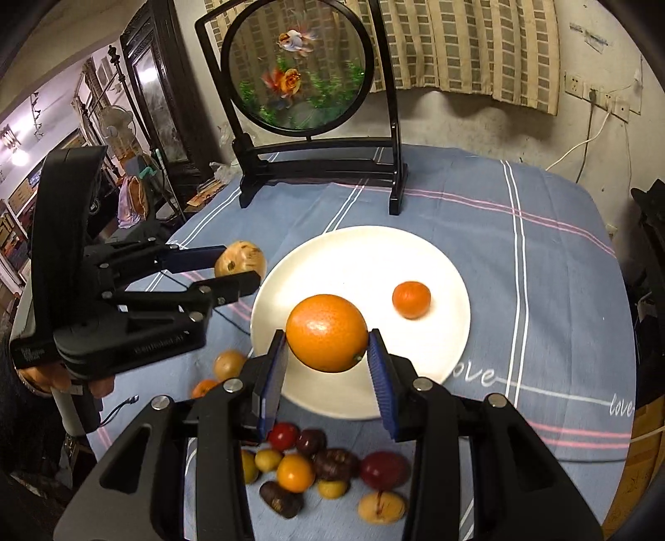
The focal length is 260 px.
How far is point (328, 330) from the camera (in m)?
0.11
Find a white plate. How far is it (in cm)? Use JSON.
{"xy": [441, 266], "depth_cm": 29.5}
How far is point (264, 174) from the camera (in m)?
0.56
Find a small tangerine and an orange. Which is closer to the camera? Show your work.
Small tangerine: at (412, 300), depth ≈ 26.4 cm
Orange: at (327, 333), depth ≈ 10.6 cm
Depths: 10.6 < 26.4
Closer to the camera: orange
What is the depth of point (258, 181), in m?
0.57
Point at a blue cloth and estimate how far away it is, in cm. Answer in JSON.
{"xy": [540, 250], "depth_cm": 28.2}
